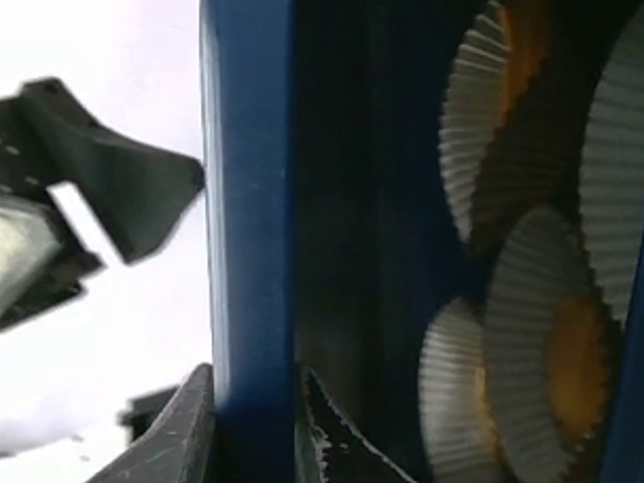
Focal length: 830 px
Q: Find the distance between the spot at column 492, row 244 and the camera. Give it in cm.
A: 26.5 cm
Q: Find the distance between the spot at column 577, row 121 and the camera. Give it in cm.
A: 24.0 cm
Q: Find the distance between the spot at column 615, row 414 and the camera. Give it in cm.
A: 12.7 cm
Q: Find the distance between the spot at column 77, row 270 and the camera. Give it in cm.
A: 37.5 cm
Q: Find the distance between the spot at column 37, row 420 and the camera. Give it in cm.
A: 93.5 cm
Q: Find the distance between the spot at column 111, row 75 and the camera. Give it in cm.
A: 78.5 cm
